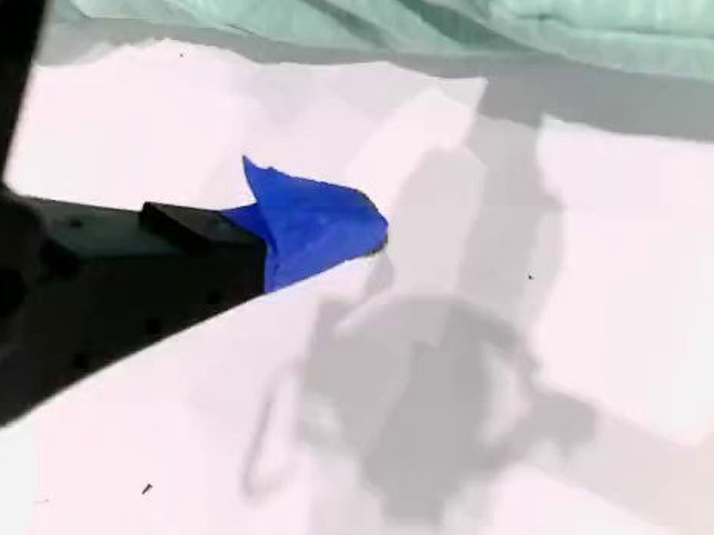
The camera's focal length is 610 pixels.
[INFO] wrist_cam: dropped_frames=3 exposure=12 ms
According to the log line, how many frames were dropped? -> 3 frames
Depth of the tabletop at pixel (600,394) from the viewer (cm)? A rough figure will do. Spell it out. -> Eleven centimetres
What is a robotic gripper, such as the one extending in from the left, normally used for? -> It is normally used for grasping and moving objects.
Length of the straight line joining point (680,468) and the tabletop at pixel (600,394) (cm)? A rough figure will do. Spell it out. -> Two centimetres
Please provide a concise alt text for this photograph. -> Blue-tipped black gripper above a shadowed white surface
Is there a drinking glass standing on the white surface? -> No, there is no drinking glass on the white surface.
